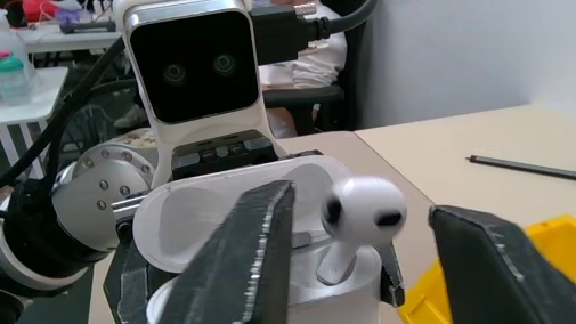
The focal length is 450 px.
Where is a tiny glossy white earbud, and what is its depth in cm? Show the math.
Pixel: (360, 213)
Endpoints: (326, 228), (396, 234)
Size in the image = √((396 - 326)² + (234 - 228)²) = 70 px
Real size ≈ 1.7 cm
Distance = focal length · real size / size in the image = 450 · 1.7 / 70 = 10.9 cm
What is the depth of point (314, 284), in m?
0.107
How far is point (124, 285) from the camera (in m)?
0.120
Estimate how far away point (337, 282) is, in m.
0.108
